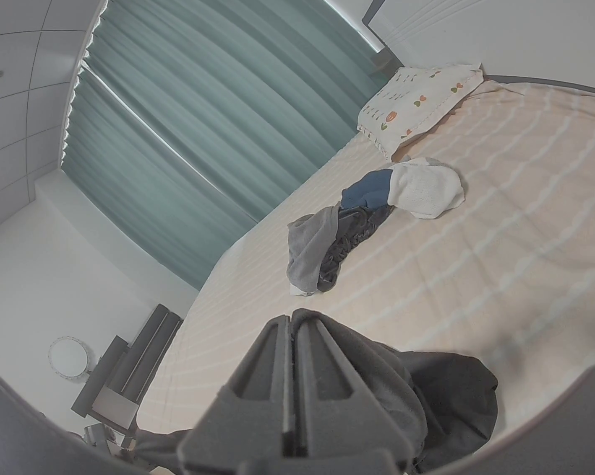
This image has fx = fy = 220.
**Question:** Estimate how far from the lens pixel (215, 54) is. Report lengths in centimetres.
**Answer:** 117.6

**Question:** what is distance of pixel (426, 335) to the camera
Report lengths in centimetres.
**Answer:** 28.4

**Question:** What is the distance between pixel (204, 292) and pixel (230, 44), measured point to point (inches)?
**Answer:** 71.8

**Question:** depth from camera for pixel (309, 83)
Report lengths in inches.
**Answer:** 50.8

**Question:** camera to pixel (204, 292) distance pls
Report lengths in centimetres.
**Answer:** 150.5

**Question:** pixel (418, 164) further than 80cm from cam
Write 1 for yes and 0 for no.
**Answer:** 0

